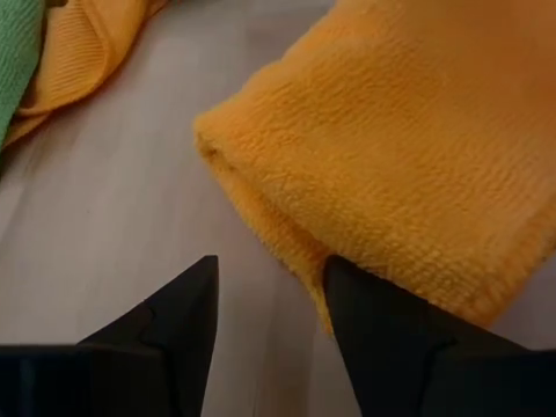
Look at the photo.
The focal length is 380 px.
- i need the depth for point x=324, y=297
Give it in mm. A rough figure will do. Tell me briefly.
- The photo places point x=324, y=297 at a depth of 109 mm.
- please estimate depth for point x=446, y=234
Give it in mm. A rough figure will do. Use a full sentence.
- In this image, the depth of point x=446, y=234 is roughly 91 mm.
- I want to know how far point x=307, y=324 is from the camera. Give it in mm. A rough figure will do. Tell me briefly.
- The distance between the lens and point x=307, y=324 is 111 mm.
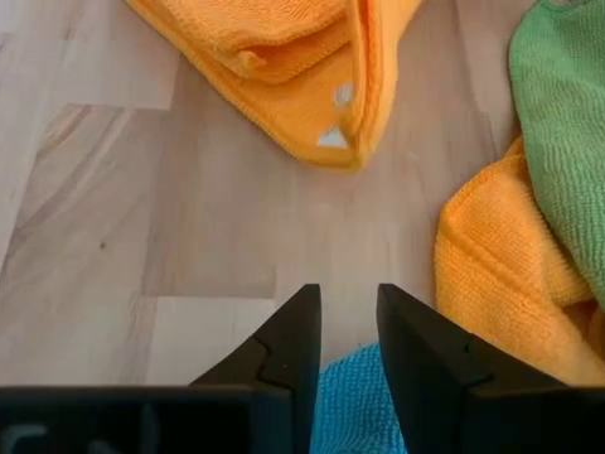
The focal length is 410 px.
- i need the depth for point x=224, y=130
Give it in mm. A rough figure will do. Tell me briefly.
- The photo places point x=224, y=130 at a depth of 171 mm.
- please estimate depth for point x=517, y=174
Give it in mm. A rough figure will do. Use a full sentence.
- In this image, the depth of point x=517, y=174 is roughly 162 mm.
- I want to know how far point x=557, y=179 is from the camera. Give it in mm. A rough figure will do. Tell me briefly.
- The distance between the lens and point x=557, y=179 is 144 mm.
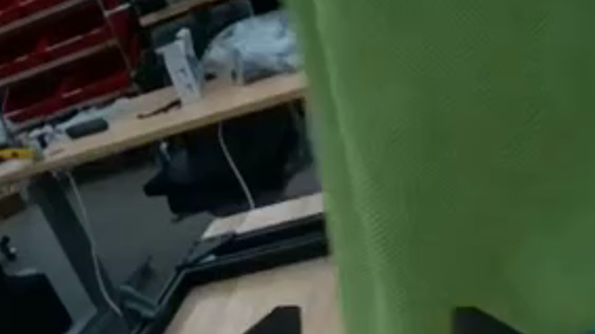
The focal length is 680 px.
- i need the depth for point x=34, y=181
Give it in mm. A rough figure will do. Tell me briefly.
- The photo places point x=34, y=181 at a depth of 2626 mm.
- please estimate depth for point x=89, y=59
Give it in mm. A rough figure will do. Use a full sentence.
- In this image, the depth of point x=89, y=59 is roughly 4829 mm.
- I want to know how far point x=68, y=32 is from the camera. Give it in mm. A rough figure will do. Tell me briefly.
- The distance between the lens and point x=68, y=32 is 4829 mm.
